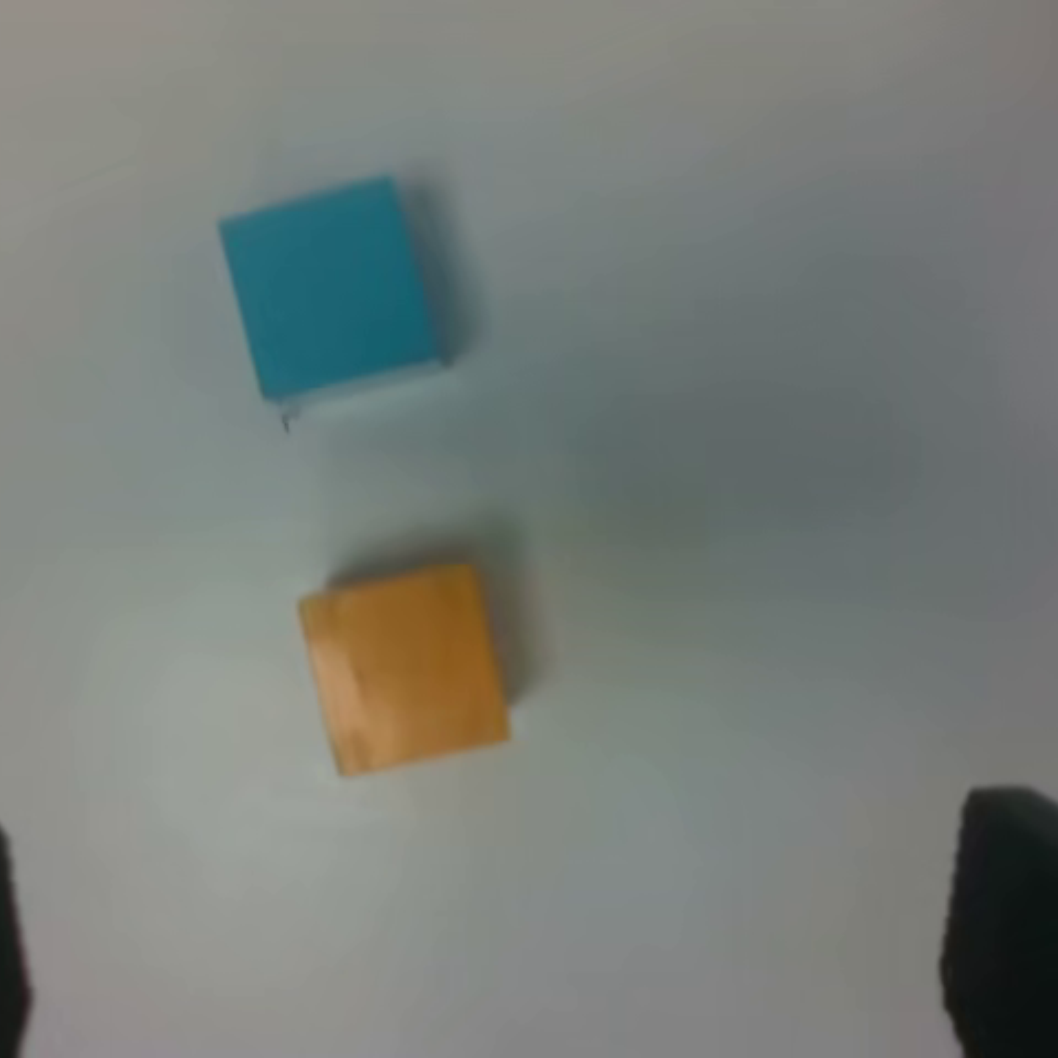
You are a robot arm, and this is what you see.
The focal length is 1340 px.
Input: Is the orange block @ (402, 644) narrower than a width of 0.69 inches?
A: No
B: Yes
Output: A
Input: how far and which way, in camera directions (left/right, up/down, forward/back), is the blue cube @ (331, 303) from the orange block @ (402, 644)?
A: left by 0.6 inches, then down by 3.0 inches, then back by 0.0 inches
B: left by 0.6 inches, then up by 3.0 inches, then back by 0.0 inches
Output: B
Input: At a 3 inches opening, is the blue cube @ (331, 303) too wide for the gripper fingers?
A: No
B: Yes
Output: A
